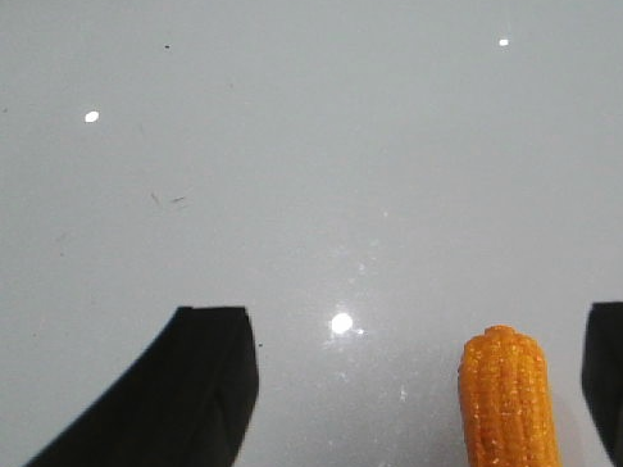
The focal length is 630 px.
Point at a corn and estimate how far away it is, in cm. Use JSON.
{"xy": [504, 394], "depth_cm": 31.0}
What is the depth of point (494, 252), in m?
0.420
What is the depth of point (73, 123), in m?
0.592
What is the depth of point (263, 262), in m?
0.447
